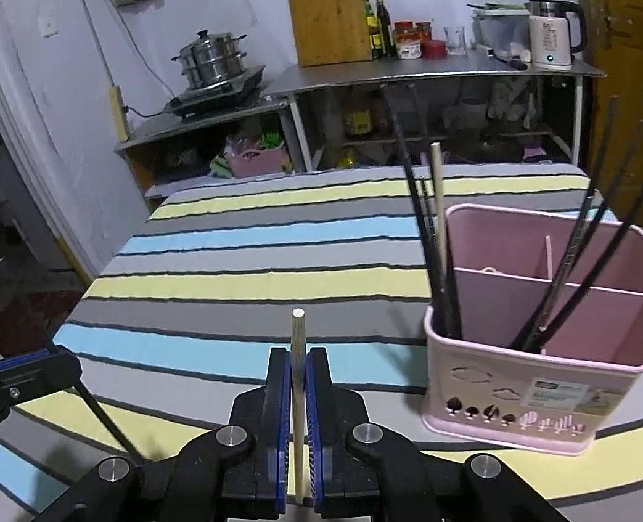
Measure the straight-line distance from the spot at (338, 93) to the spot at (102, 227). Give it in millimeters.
It's about 1091 mm.
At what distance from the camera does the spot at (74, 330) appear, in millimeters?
It's about 440 mm away.
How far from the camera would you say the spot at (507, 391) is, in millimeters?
I'd say 206 mm.
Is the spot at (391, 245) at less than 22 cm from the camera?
no
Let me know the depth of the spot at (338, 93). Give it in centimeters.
I'd say 143.2 cm.
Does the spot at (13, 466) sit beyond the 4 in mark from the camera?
yes
